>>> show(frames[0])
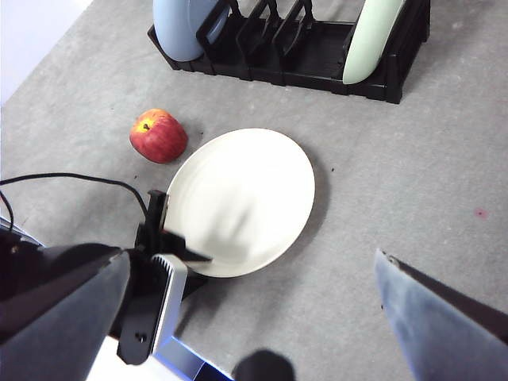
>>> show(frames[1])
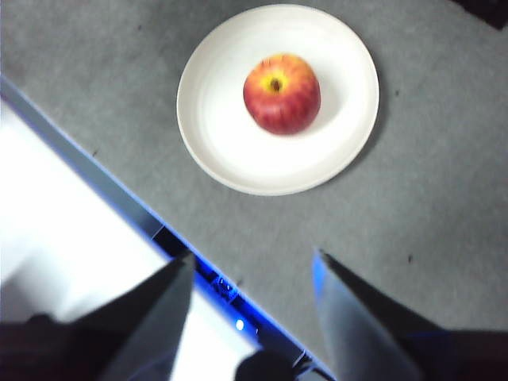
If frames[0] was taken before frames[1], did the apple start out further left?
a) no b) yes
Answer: b
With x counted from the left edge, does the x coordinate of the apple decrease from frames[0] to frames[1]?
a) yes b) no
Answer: b
